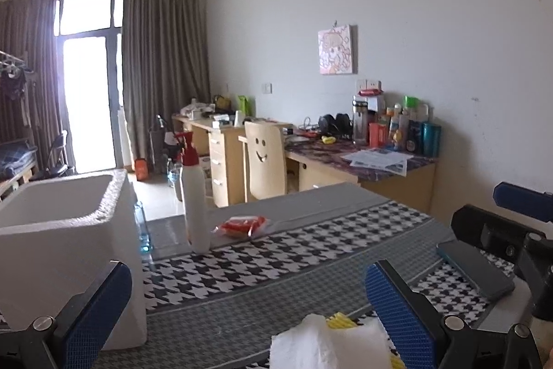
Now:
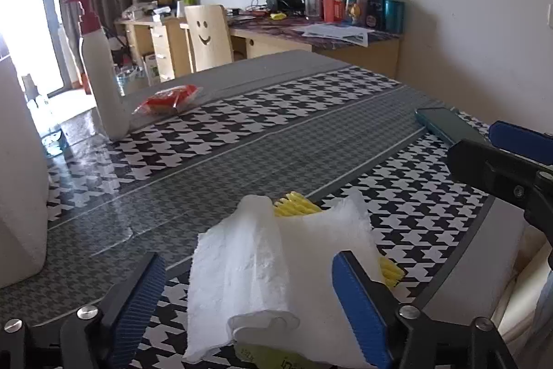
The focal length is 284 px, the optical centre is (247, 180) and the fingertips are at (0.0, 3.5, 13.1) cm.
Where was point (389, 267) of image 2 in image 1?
[397, 362]
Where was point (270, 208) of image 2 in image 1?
[325, 323]
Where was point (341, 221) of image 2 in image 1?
[369, 333]
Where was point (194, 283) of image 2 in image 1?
[273, 365]
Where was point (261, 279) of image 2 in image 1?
[323, 361]
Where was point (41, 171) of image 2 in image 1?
[140, 268]
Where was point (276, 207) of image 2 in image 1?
[327, 322]
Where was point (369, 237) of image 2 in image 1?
[386, 343]
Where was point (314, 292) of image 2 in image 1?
out of view
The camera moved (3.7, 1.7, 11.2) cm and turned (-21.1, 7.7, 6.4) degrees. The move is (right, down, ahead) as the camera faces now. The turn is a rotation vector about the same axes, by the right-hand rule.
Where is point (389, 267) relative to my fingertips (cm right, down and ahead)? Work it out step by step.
In image 1: (397, 362)
Lens distortion: too large to triangulate
Depth ≈ 16.4 cm
Right of the camera ≈ 9.3 cm
Down from the camera ≈ 5.7 cm
Offset = (right, down, depth) - fingertips = (9.3, 5.7, 16.4) - (0.0, 3.5, 13.1) = (9.3, 2.2, 3.3) cm
Between the fingers? no
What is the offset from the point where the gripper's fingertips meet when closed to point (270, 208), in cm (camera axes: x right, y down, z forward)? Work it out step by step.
In image 1: (325, 323)
Lens distortion: too large to triangulate
Depth ≈ 19.0 cm
Right of the camera = (x - centre x) · depth / focal length = (270 - 247) · 19.0 / 284 = 1.5 cm
Down from the camera = (y - centre y) · depth / focal length = (208 - 180) · 19.0 / 284 = 1.9 cm
Offset = (right, down, depth) - fingertips = (1.5, 1.9, 19.0) - (0.0, 3.5, 13.1) = (1.5, -1.6, 5.9) cm
Between the fingers? no
